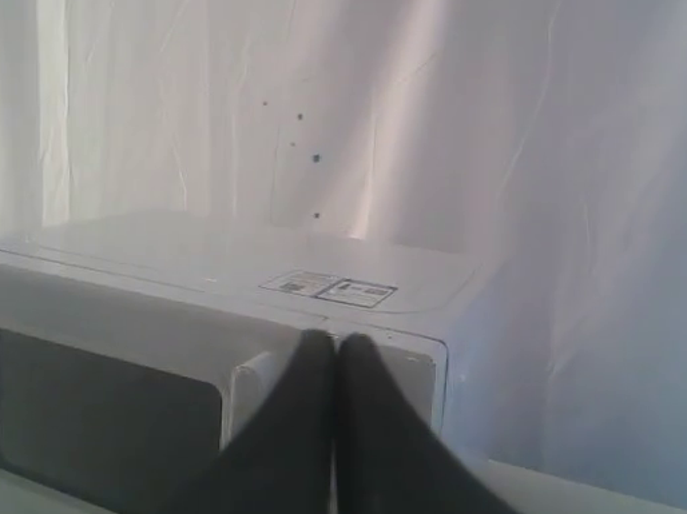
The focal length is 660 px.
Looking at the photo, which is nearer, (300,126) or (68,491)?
(68,491)

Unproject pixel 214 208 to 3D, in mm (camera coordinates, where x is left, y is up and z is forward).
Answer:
(188, 70, 955)

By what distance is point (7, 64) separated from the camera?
1.06m

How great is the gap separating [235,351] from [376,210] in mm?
449

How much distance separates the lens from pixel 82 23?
0.99 meters

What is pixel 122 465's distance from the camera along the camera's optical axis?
530 millimetres

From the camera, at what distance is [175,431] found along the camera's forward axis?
0.50m

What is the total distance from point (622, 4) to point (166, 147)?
635mm

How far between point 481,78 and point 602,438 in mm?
453

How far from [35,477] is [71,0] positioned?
0.73 meters

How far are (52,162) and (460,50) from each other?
679mm

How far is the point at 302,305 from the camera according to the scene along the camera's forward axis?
0.46 m

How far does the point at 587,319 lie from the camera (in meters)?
0.79

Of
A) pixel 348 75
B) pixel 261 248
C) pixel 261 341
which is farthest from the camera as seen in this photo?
pixel 348 75

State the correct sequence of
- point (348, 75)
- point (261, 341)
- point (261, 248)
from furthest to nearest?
point (348, 75) → point (261, 248) → point (261, 341)

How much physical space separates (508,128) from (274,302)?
44.3cm

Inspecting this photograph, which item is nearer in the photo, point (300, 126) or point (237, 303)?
point (237, 303)

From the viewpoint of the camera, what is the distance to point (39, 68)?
1.04 metres

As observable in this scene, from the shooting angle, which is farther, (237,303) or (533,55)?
(533,55)

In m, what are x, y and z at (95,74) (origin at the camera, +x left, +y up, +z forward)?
(0.382, 0.282, 0.998)

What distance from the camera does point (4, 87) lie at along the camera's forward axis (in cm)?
107.3

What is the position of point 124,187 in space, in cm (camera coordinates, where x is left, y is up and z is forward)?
(33.8, 10.8, 101.3)

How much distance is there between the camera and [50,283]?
1.654 ft
